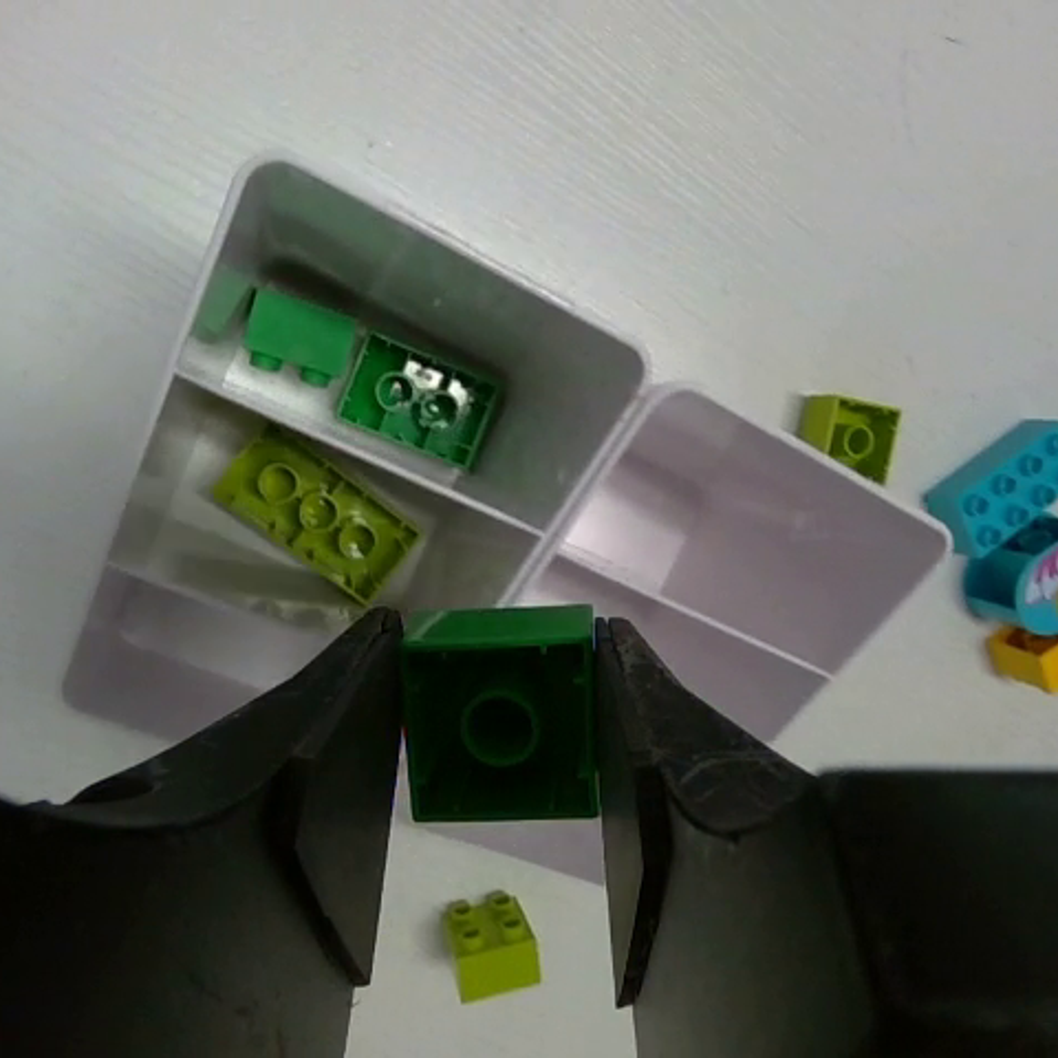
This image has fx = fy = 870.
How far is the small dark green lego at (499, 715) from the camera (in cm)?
14.1
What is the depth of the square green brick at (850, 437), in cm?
34.6
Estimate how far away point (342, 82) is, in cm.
29.1
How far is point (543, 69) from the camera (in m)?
0.309
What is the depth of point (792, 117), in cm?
33.7
